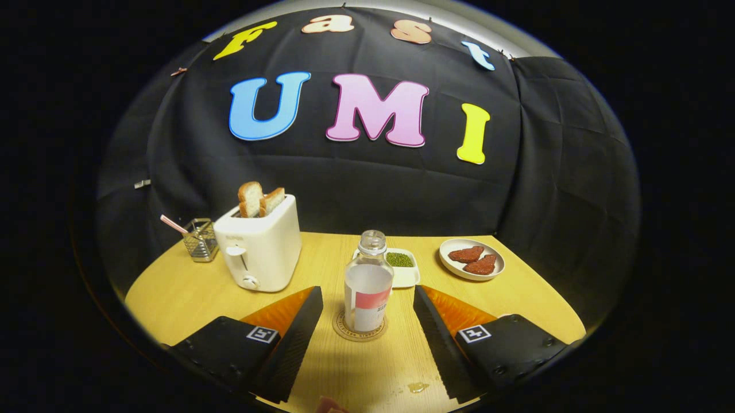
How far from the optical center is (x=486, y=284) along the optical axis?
0.360 meters

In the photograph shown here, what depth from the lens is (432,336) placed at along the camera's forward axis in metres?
0.085

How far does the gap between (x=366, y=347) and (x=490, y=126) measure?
0.979 metres

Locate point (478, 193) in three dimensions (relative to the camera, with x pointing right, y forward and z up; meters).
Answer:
(0.488, 0.753, 0.110)

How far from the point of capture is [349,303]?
0.677ft

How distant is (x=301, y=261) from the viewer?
41.9cm

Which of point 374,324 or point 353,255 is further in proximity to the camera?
point 353,255

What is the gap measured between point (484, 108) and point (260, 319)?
100.0cm

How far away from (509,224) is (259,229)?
108.0 cm

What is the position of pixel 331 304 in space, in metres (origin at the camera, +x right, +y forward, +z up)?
(-0.071, 0.295, -0.186)

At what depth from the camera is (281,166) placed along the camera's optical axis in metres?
0.559

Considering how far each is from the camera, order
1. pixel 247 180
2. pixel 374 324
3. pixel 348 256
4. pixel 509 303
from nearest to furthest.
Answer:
pixel 374 324 → pixel 509 303 → pixel 348 256 → pixel 247 180

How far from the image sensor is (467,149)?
664mm

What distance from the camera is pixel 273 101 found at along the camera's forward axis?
18.02 inches

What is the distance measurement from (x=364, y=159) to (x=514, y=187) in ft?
2.631

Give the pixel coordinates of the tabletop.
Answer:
(189,292)

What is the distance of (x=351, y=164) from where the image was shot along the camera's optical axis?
60.7cm

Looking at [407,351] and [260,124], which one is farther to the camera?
[260,124]
